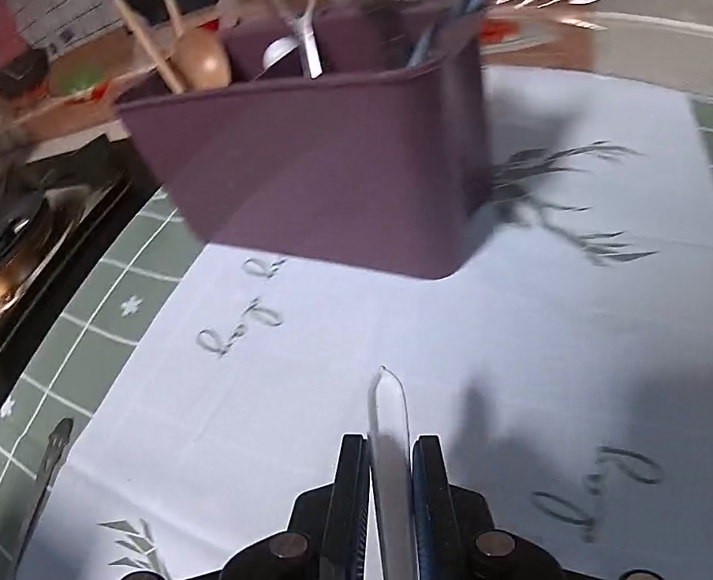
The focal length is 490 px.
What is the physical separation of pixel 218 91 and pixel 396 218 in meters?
0.10

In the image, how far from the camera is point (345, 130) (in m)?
0.18

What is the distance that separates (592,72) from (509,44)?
0.07 m

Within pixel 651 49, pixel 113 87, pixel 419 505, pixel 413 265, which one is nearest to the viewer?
pixel 419 505

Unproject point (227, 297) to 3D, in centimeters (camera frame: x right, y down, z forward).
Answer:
(-7.0, 0.3, 25.8)

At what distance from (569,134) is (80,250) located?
365mm

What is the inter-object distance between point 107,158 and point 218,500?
31.4 cm

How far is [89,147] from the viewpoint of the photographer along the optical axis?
355mm

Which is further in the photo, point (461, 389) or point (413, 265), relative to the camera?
point (413, 265)

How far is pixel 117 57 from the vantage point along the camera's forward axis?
51.0cm

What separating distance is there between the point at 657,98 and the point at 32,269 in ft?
1.69

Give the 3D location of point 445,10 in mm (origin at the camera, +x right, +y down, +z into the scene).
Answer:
(36, -121, 182)

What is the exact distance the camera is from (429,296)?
221mm

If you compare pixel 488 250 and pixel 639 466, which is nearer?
pixel 639 466

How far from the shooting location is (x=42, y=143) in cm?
66.5

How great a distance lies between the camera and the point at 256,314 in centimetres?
24.3

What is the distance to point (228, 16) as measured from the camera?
0.42 meters

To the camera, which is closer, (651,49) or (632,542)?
(632,542)

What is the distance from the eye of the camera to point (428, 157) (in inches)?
7.04

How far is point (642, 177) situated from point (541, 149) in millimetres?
66

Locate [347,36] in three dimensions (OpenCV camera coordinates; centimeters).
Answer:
(-0.6, -13.0, 22.5)

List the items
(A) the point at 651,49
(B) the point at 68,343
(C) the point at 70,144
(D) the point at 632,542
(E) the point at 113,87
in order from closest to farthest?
(D) the point at 632,542
(B) the point at 68,343
(A) the point at 651,49
(E) the point at 113,87
(C) the point at 70,144

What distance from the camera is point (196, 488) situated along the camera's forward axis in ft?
0.60
